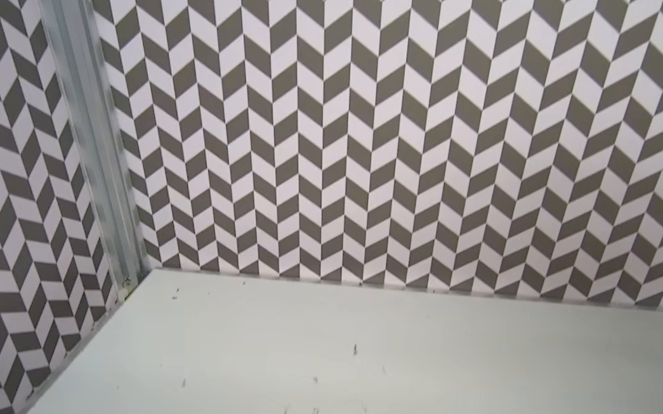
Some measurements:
Camera-to-point 493,297 range, in millimeters? 463
Point 126,281 and point 231,331: which one is nearer to the camera? point 231,331
Checking: how far is point 148,336 from my camera right now, in millimeters? 379
Tell me the distance between the camera and point 433,338. (in millimeters) 397
I'd like the distance from the camera to point 436,75. (in millimeters) 417
